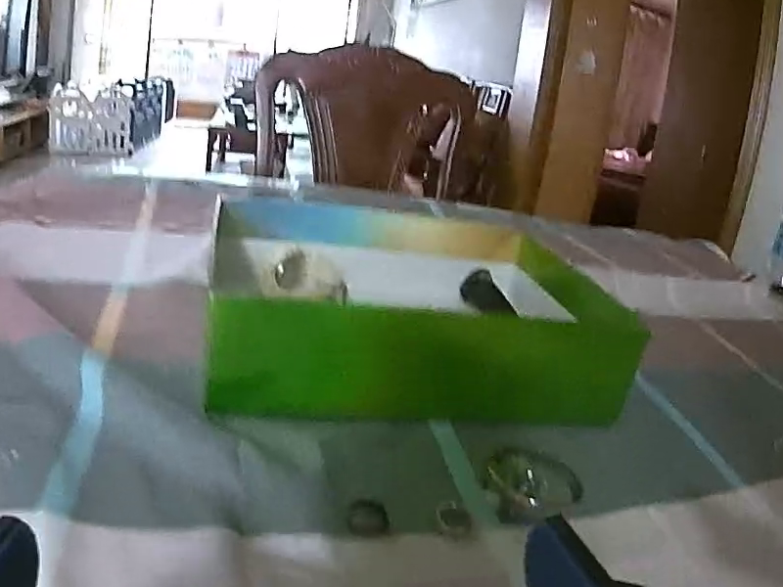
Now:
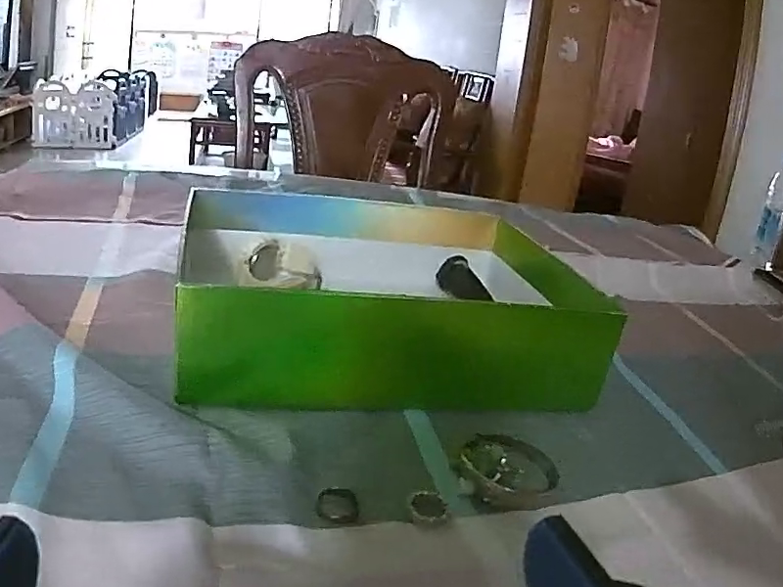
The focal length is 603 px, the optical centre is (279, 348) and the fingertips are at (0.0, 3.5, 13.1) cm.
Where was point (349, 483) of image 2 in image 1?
[378, 495]
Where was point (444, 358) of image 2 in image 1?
[469, 371]
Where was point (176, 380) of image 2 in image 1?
[205, 389]
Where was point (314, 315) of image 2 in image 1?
[339, 326]
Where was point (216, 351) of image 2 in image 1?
[239, 361]
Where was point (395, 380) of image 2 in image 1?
[421, 392]
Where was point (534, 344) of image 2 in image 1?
[559, 359]
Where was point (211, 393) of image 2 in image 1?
[237, 403]
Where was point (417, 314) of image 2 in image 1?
[442, 327]
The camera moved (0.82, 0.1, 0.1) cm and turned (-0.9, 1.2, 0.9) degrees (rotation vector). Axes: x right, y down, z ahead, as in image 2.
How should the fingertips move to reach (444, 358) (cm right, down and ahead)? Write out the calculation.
In image 1: (469, 371)
Lens distortion: too large to triangulate
Depth by eye ≈ 33.1 cm
Right of the camera ≈ 9.3 cm
Down from the camera ≈ 0.6 cm
Offset = (right, down, depth) - fingertips = (9.3, 0.6, 33.1) - (0.0, 3.5, 13.1) = (9.3, -2.9, 20.0) cm
Between the fingers? no
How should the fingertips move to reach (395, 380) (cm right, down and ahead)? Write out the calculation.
In image 1: (421, 392)
Lens distortion: too large to triangulate
Depth by eye ≈ 33.6 cm
Right of the camera = (x - centre x) × depth / focal length = (395 - 279) × 33.6 / 603 = 6.5 cm
Down from the camera = (y - centre y) × depth / focal length = (380 - 348) × 33.6 / 603 = 1.8 cm
Offset = (right, down, depth) - fingertips = (6.5, 1.8, 33.6) - (0.0, 3.5, 13.1) = (6.5, -1.7, 20.5) cm
Between the fingers? no
